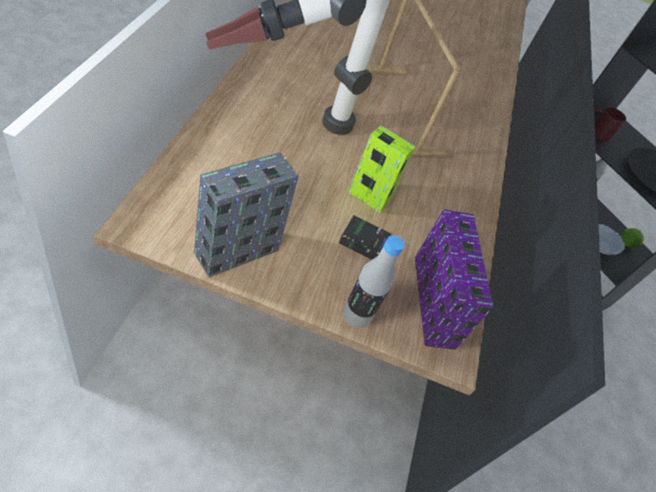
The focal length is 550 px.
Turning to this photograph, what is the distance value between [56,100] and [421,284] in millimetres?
766

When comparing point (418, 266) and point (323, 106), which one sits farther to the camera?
point (323, 106)

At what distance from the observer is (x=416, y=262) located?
119.1 cm

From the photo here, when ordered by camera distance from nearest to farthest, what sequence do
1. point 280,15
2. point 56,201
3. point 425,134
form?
point 280,15, point 56,201, point 425,134

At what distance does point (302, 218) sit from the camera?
1.200 m

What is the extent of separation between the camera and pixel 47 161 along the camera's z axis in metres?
1.008

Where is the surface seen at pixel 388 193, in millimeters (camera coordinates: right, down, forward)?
(133, -117, 1216)

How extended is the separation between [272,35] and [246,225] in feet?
1.086

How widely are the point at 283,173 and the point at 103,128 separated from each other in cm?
46.4

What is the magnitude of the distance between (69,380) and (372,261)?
1.152m

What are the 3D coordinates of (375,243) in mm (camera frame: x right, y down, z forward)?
(102, -4, 1168)

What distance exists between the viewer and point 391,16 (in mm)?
1844

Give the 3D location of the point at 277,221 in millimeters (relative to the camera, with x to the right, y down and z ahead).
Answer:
(-95, -46, 1039)

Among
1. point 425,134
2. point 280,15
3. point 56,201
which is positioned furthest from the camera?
point 425,134

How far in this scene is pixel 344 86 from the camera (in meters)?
1.311

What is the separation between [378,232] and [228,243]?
0.348 metres

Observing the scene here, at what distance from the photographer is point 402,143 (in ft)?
3.781

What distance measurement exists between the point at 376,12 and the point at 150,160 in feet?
2.334

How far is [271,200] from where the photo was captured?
972mm

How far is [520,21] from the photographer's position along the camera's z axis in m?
2.053

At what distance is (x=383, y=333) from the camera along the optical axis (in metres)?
1.068

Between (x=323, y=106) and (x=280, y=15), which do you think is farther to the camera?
(x=323, y=106)

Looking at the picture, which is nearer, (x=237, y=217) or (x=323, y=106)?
(x=237, y=217)
